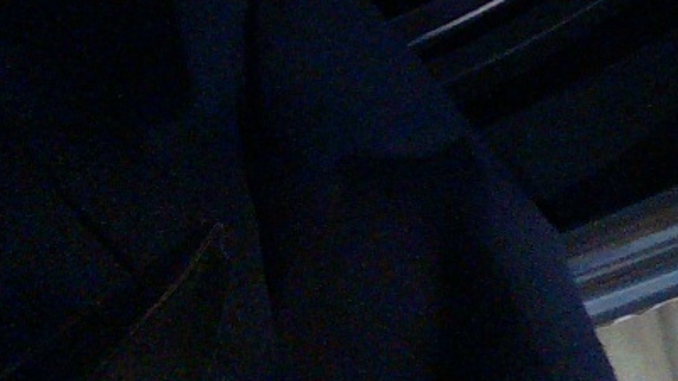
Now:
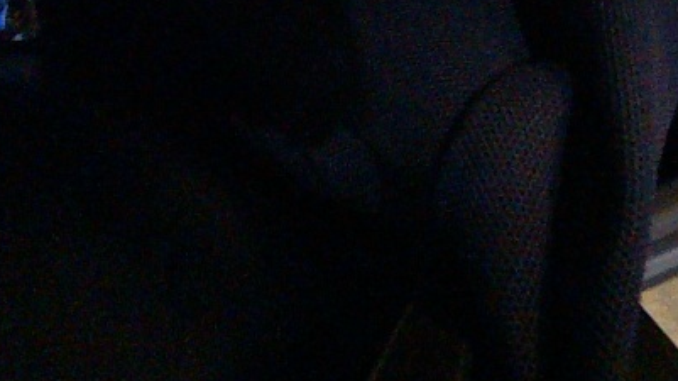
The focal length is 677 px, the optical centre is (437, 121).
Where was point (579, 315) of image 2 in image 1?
on the gripper
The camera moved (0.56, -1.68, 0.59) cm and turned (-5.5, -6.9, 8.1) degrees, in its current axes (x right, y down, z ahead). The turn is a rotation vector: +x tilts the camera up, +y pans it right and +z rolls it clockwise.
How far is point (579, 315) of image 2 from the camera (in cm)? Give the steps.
Match in image 1: it moves with the camera, so can't triangulate
Depth ≈ 6.8 cm
